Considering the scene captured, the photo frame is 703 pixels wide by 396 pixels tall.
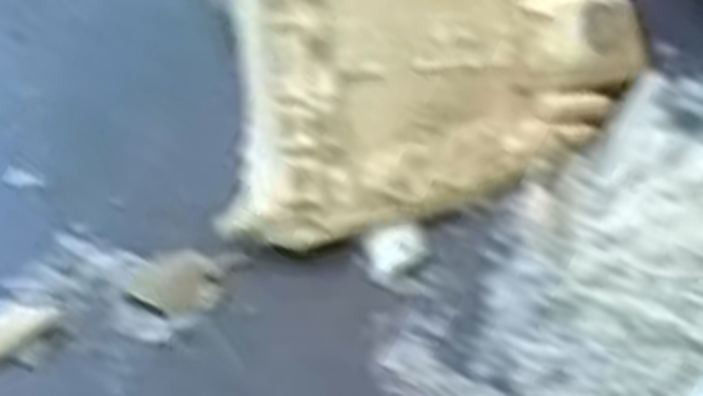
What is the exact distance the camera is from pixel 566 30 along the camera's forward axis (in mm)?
708

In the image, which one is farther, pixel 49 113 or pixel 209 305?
pixel 49 113

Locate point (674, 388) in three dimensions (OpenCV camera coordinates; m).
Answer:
(0.125, 0.074, 0.618)

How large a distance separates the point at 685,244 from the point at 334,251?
0.144 m

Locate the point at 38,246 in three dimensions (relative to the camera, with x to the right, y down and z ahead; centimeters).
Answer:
(-13.2, 2.1, 65.5)

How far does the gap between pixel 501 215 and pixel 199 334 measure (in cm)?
14.1

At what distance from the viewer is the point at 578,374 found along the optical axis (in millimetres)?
625

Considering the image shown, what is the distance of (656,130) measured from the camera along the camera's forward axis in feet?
2.290

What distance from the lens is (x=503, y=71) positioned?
70.0 cm

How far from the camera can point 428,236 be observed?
2.184 ft

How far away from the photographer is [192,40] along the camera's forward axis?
28.55 inches

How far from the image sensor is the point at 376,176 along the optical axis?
0.669 m

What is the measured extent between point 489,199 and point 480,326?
64 millimetres

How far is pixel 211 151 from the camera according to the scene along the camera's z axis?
0.684 meters

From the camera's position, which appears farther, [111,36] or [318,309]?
[111,36]

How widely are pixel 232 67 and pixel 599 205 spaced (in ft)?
0.568

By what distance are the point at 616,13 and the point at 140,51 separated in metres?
0.217

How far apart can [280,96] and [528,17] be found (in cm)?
12.1

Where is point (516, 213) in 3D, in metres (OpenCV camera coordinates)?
(0.070, 0.007, 0.673)

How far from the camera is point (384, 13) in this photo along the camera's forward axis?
702 millimetres

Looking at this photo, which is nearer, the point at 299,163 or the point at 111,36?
the point at 299,163
